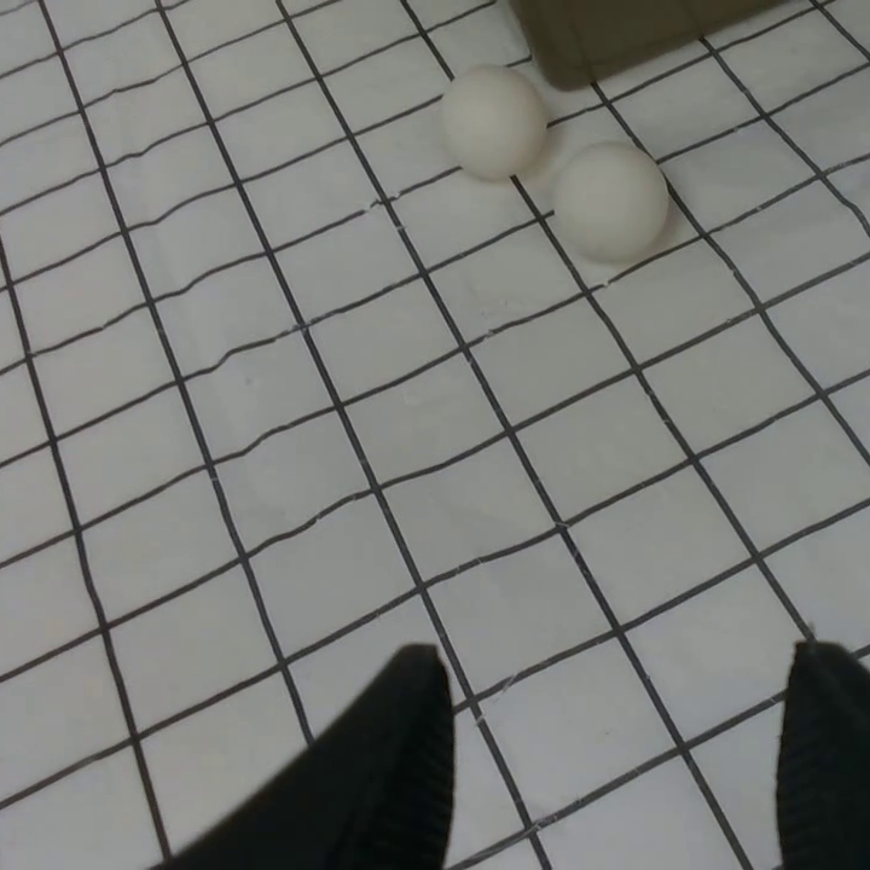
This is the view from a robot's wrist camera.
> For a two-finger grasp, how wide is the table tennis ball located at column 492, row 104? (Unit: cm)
3.8 centimeters
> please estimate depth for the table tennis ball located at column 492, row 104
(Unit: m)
0.398 meters
